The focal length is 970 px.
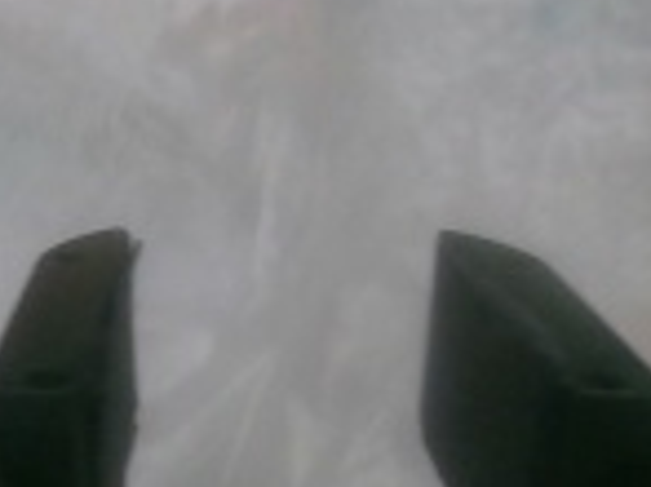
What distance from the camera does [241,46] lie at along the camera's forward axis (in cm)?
24.6

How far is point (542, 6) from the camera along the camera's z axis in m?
0.263

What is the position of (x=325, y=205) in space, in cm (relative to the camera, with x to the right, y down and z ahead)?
(-0.1, -0.8, 20.7)

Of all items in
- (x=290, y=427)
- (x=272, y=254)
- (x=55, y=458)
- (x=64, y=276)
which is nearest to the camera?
(x=55, y=458)

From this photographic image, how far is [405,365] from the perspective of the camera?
180 mm

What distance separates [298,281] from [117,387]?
10.8 cm

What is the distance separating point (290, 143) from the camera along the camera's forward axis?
221mm

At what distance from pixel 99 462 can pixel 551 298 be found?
1.73 inches

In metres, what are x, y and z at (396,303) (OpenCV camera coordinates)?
(0.013, 0.012, 0.190)

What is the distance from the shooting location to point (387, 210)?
0.681ft

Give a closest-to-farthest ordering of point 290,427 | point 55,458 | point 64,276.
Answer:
point 55,458, point 64,276, point 290,427

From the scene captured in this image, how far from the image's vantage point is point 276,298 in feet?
0.620

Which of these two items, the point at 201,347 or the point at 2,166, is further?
the point at 2,166

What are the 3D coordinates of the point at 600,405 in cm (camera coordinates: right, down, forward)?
(2.1, 1.2, 7.6)

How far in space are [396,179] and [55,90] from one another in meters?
0.085

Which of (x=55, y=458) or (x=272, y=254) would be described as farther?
(x=272, y=254)

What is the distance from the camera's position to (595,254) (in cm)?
20.3

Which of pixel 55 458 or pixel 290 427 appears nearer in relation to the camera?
pixel 55 458

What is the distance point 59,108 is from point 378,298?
0.300 feet

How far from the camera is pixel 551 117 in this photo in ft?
0.760

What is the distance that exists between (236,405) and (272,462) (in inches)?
0.52

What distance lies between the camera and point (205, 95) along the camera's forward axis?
0.231 metres

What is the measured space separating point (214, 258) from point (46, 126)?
0.191 ft
